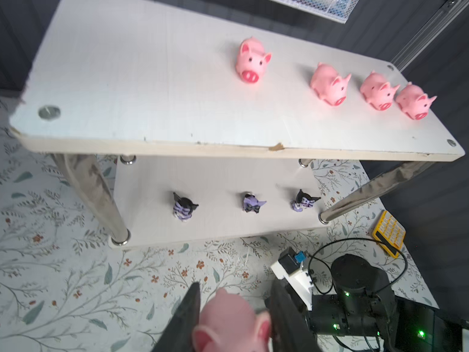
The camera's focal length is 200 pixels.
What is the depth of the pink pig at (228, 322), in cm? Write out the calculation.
Physical size ≈ 2.9 cm
Edge pixels: (198, 322), (270, 322)
Apparent size = 270 − 198 = 72 px
Depth = focal length × physical size ÷ apparent size = 200 × 2.9 ÷ 72 = 8.1 cm
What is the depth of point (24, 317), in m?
0.329
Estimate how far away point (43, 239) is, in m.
0.385
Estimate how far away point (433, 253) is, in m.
0.616
